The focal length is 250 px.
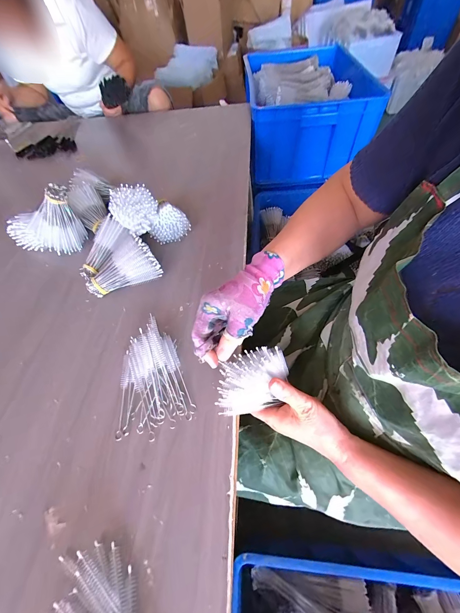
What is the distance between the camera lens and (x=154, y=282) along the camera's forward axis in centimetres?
43.1

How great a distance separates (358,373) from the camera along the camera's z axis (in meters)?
0.29

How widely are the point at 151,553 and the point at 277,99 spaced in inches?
42.24

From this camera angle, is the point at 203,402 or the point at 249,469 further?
the point at 249,469

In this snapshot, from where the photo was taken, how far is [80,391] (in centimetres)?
34.7

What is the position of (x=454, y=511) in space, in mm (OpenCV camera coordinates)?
(205, 188, 228)

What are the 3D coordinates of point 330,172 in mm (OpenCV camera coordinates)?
(352, -472, 877)

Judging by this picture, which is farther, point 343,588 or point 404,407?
point 343,588

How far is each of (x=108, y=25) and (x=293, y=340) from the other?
1639mm

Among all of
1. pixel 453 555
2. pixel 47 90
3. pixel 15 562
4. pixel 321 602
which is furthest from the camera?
pixel 47 90

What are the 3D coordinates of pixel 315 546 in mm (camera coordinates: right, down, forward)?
(219, 615, 641)

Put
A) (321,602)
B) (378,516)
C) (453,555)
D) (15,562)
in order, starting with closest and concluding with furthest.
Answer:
(453,555) < (15,562) < (378,516) < (321,602)

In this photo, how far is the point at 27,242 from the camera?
52.0 cm

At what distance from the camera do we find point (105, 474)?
28.6 centimetres

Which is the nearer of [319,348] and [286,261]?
[286,261]

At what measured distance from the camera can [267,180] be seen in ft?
2.85

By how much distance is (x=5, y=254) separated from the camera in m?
0.54

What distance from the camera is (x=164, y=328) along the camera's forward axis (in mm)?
396

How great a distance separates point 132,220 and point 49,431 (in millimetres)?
330

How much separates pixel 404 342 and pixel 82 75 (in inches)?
58.08

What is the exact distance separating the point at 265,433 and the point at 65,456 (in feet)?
0.85

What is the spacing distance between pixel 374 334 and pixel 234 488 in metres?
0.22

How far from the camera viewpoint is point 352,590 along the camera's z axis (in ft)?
1.78
